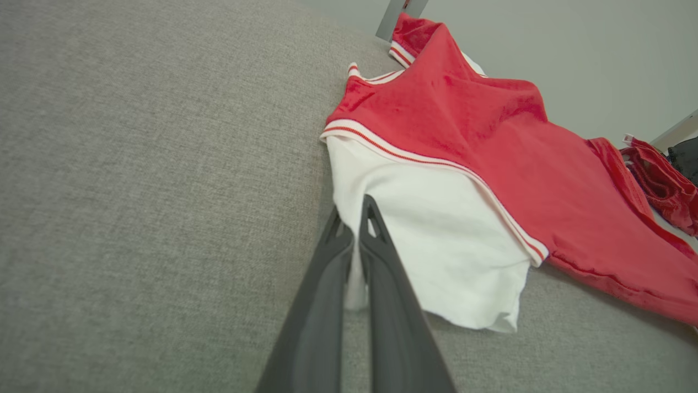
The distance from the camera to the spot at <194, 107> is 14.7 centimetres.
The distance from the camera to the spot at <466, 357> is 13.4 centimetres.
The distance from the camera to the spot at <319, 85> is 20.5 centimetres.
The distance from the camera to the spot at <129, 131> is 12.5 centimetres.
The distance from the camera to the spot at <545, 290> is 17.6 centimetres.
